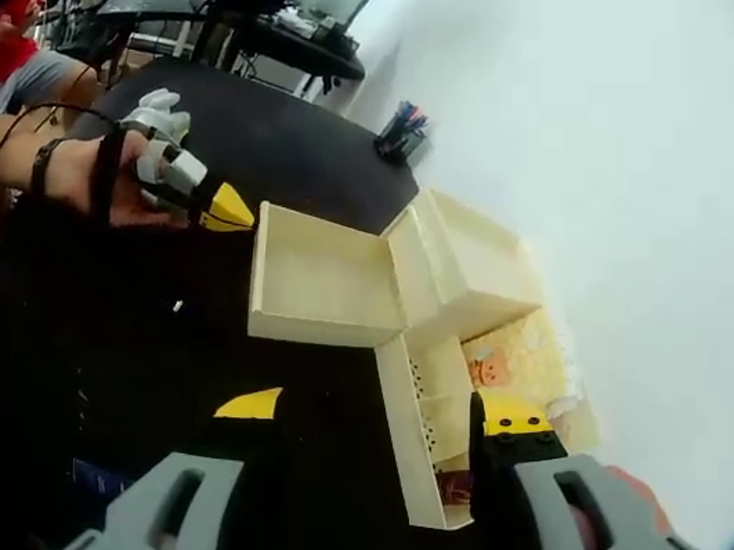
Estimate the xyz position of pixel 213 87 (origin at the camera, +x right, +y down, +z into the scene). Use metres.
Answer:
(-0.310, -0.361, 0.433)

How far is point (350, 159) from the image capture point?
549mm

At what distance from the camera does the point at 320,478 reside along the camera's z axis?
21.5cm

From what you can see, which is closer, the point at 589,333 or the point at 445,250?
the point at 445,250

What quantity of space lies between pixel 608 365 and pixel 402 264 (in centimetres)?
29.6

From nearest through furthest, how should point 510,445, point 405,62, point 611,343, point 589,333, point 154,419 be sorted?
1. point 510,445
2. point 154,419
3. point 611,343
4. point 589,333
5. point 405,62

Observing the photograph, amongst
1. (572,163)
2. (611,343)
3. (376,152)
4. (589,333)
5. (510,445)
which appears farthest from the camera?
(376,152)

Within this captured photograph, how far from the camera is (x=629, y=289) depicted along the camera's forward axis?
25.4cm

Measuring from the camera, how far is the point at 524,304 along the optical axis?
0.300 metres

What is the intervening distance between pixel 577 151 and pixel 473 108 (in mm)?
287

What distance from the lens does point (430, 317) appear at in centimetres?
27.3

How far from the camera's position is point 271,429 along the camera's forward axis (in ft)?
0.260

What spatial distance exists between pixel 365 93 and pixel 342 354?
1.116 m

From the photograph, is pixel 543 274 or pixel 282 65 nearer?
pixel 543 274

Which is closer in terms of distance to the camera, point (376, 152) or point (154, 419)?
point (154, 419)

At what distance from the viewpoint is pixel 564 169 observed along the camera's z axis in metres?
0.354

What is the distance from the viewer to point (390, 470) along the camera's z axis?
0.254 metres

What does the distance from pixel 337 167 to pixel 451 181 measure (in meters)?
0.236

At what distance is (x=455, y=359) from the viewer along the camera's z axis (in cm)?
31.3

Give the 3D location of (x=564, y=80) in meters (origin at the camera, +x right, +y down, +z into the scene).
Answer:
(0.349, -0.342, 0.346)

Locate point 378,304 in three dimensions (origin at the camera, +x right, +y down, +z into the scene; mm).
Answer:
(12, 33, 329)

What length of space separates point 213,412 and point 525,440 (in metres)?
0.228

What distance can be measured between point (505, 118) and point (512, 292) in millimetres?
382
